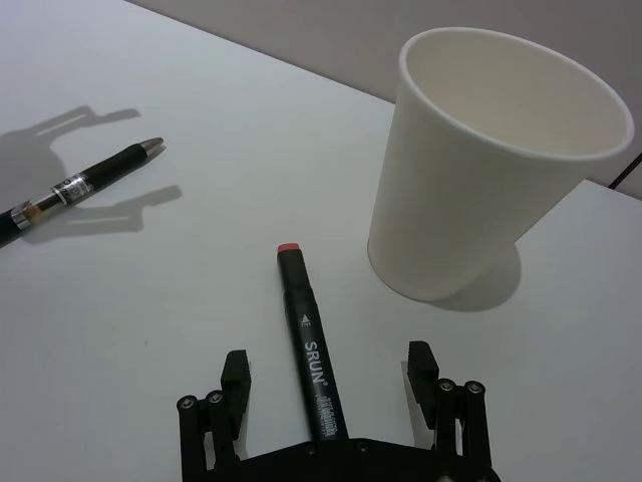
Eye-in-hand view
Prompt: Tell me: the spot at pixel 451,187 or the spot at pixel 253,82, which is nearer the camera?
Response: The spot at pixel 451,187

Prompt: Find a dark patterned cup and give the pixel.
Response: Not in view

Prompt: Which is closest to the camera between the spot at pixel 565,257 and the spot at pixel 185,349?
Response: The spot at pixel 185,349

